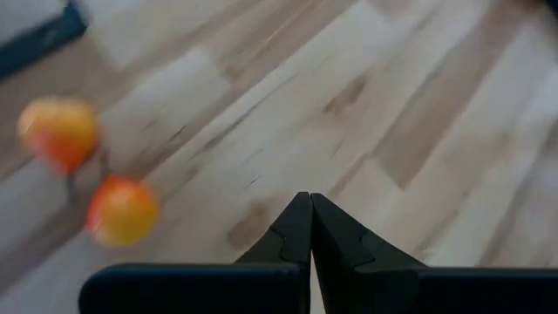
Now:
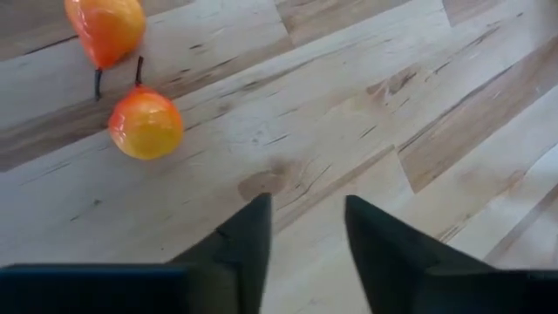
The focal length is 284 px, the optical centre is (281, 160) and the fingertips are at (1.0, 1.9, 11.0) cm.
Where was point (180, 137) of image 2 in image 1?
[157, 212]
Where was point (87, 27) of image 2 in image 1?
[46, 144]
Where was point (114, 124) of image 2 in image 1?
[91, 222]
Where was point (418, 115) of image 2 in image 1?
[384, 116]
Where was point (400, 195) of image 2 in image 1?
[389, 197]
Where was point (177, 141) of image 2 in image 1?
[155, 218]
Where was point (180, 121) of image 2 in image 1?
[153, 199]
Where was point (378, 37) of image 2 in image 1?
[319, 57]
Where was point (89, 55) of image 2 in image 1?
[55, 167]
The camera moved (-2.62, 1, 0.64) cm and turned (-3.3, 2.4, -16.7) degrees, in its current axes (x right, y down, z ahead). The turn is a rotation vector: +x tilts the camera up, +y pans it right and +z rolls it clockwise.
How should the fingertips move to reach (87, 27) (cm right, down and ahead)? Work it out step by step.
In image 1: (46, 144)
Lens distortion: small
Corrected for the turn = (46, 144) rotated by (3.3, -2.4, 16.7) degrees = (40, 55)
Disparity in x = 40 - 87 = -47 px
Pixels from centre = 40 - 281 = -241 px
Depth = (focal length × move right - pixels from centre × move ahead) / disparity = (284 × (-2.62) - (-241) × 0.64) / (-47) = (-744.08 - (-154.24)) / (-47) = -589.84 / (-47) = 12.5 cm
Right of the camera = (x - centre x) × depth / focal length = (87 - 281) × 12.5 / 284 = -8.5 cm
Down from the camera = (y - centre y) × depth / focal length = (27 - 160) × 12.5 / 284 = -5.9 cm
From the fingertips = (right, down, depth) - fingertips = (-8.5, -5.9, 12.5) - (1.0, 1.9, 11.0) = (-9.5, -7.8, 1.5) cm
Between the fingers? no
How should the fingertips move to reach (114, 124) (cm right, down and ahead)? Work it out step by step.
In image 1: (91, 222)
Lens distortion: small
Corrected for the turn = (91, 222) rotated by (3.3, -2.4, 16.7) degrees = (67, 147)
Disparity in x = 67 - 114 = -47 px
Pixels from centre = 67 - 281 = -214 px
Depth = (focal length × move right - pixels from centre × move ahead) / disparity = (284 × (-2.62) - (-214) × 0.64) / (-47) = (-744.08 - (-136.96)) / (-47) = -607.12 / (-47) = 12.9 cm
Right of the camera = (x - centre x) × depth / focal length = (114 - 281) × 12.9 / 284 = -7.6 cm
Down from the camera = (y - centre y) × depth / focal length = (124 - 160) × 12.9 / 284 = -1.6 cm
From the fingertips = (right, down, depth) - fingertips = (-7.6, -1.6, 12.9) - (1.0, 1.9, 11.0) = (-8.6, -3.5, 1.9) cm
Between the fingers? no
